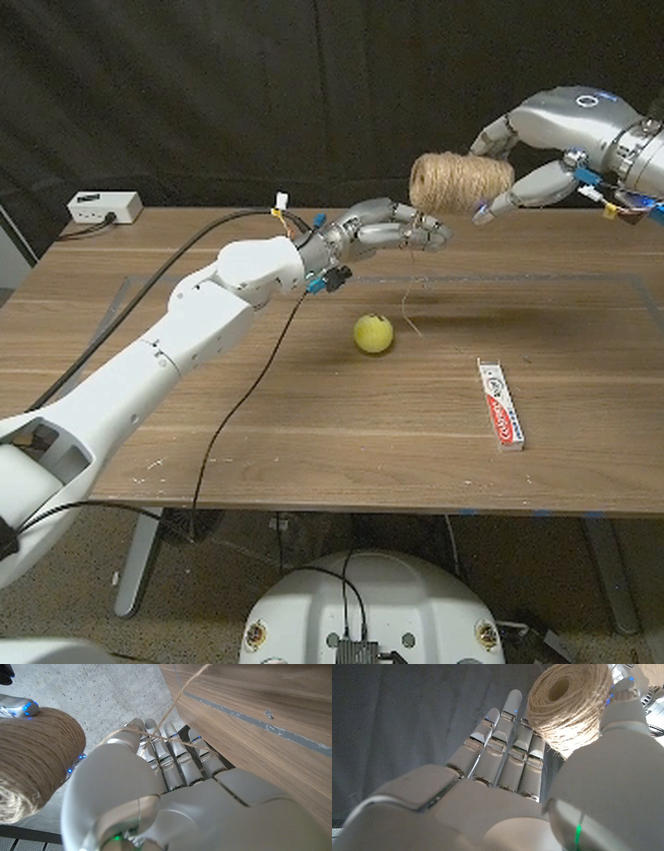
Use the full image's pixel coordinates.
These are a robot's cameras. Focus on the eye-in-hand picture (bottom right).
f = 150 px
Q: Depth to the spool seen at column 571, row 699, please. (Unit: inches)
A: 3.8 inches
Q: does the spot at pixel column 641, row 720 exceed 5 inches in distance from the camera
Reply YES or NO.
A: NO
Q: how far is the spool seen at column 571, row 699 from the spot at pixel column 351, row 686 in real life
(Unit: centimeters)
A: 55.3 centimeters
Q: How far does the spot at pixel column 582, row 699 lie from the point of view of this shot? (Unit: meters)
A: 0.092 meters
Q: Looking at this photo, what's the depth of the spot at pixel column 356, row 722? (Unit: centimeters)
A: 45.6 centimeters
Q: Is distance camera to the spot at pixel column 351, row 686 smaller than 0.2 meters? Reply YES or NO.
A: NO
